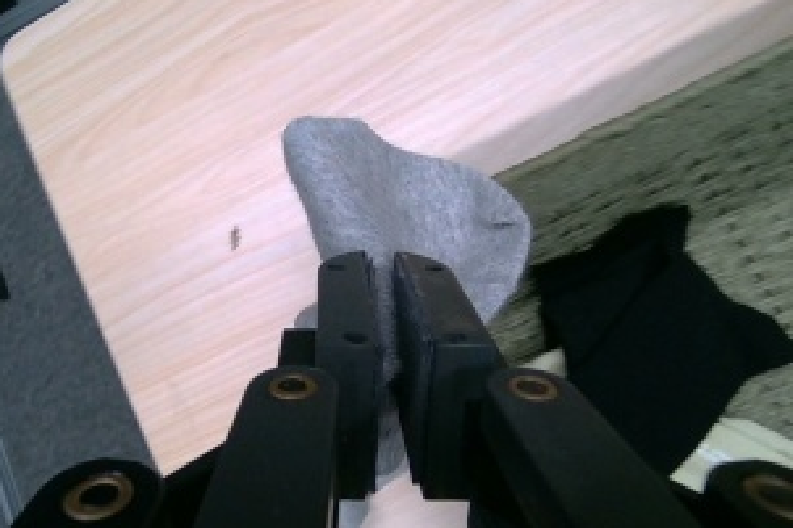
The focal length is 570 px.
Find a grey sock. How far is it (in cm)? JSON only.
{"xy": [408, 190], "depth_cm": 17.7}
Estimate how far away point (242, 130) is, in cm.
38.4
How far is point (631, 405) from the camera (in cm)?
29.6
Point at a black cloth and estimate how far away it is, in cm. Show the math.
Position in the image: (663, 345)
Opposite edges: (592, 249), (723, 410)
Size in pixels = sqrt((723 - 592)^2 + (410 - 249)^2) = 208 px
Actual size ≈ 10.9 cm
Depth = focal length * actual size / size in pixels = 570 * 10.9 / 208 = 29.9 cm
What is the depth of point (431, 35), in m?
0.368
